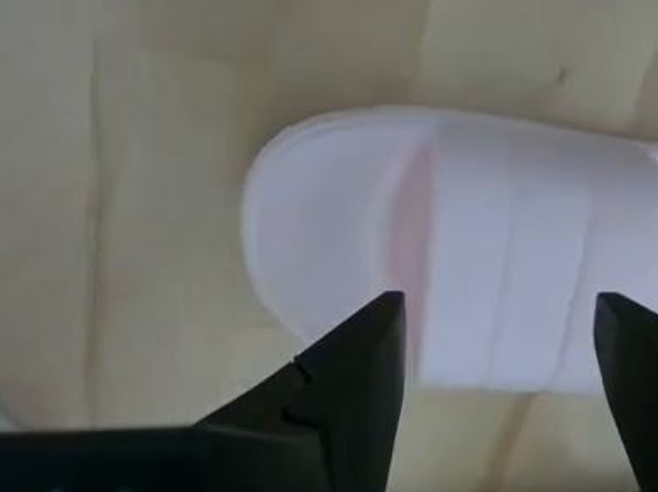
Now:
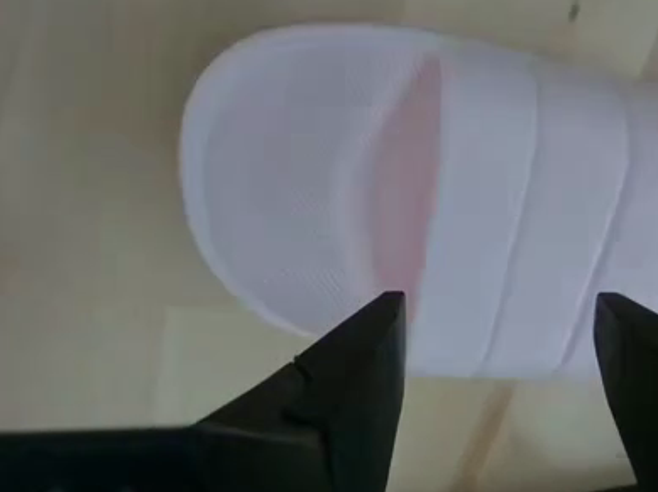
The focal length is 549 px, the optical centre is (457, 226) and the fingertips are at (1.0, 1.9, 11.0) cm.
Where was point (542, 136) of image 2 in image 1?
[516, 186]
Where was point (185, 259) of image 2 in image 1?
[247, 297]
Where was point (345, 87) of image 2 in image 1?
[364, 160]
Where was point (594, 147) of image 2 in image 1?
[557, 195]
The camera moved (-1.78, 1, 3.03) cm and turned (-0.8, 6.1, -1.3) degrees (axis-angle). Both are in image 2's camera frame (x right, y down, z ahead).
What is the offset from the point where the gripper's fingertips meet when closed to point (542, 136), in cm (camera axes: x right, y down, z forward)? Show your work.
In image 1: (516, 186)
Lens distortion: small
Corrected for the turn = (516, 186) rotated by (0.8, -6.1, 1.3) degrees = (458, 179)
Parallax in x = 458 − 542 = -84 px
Pixels from centre = 458 − 457 = 1 px
Depth = (focal length × move right − pixels from centre × move ahead) / parallax = (549 × (-1.78) − 1 × 3.03) / (-84) = (-977.22 − 3.03) / (-84) = -980.25 / (-84) = 11.7 cm
Right of the camera = (x − centre x) × depth / focal length = (542 − 457) × 11.7 / 549 = 1.8 cm
Down from the camera = (y − centre y) × depth / focal length = (136 − 226) × 11.7 / 549 = -1.9 cm
From the fingertips = (right, down, depth) − fingertips = (1.8, -1.9, 11.7) − (1.0, 1.9, 11.0) = (0.8, -3.8, 0.7) cm
Is that point where the fingertips would close? no
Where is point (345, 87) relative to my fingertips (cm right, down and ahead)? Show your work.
In image 1: (364, 160)
Lens distortion: small
Corrected for the turn = (364, 160) rotated by (0.8, -6.1, 1.3) degrees = (304, 148)
Parallax in y = 148 − 87 = 61 px
Pixels from centre = 148 − 226 = -78 px
Depth = (focal length × move down − pixels from centre × move ahead) / parallax = (549 × 1 − (-78) × 3.03) / 61 = (549 − (-236.34)) / 61 = 785.34 / 61 = 12.9 cm
Right of the camera = (x − centre x) × depth / focal length = (345 − 457) × 12.9 / 549 = -2.6 cm
Down from the camera = (y − centre y) × depth / focal length = (87 − 226) × 12.9 / 549 = -3.3 cm
From the fingertips = (right, down, depth) − fingertips = (-2.6, -3.3, 12.9) − (1.0, 1.9, 11.0) = (-3.6, -5.2, 1.9) cm
Is that point where the fingertips would close? no
